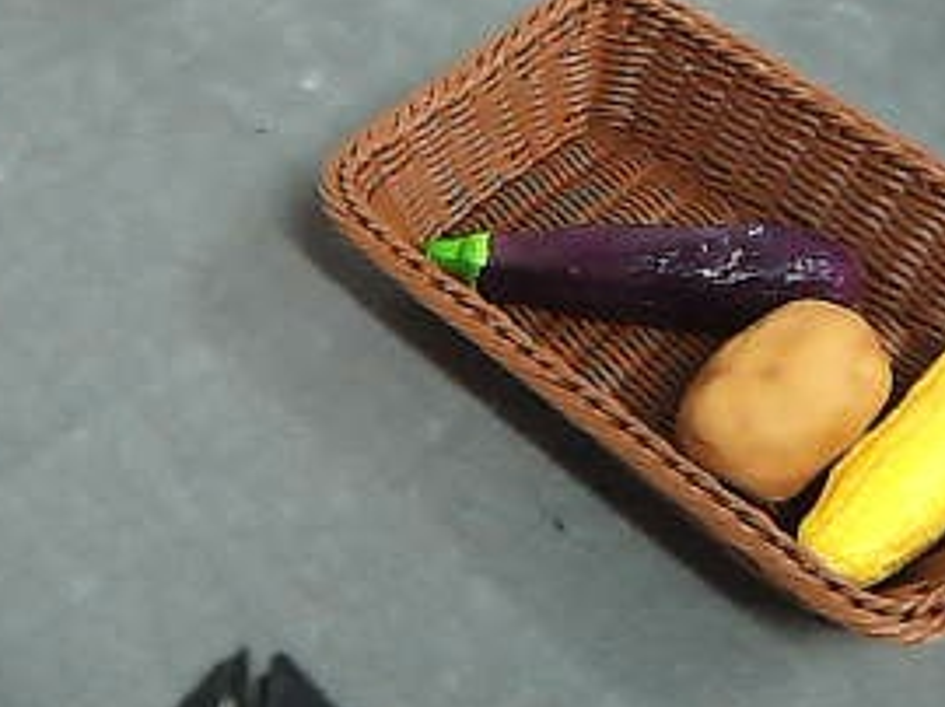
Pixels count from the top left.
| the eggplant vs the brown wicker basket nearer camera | eggplant |
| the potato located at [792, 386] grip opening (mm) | 78 |
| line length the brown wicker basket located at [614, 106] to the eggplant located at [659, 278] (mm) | 133 |
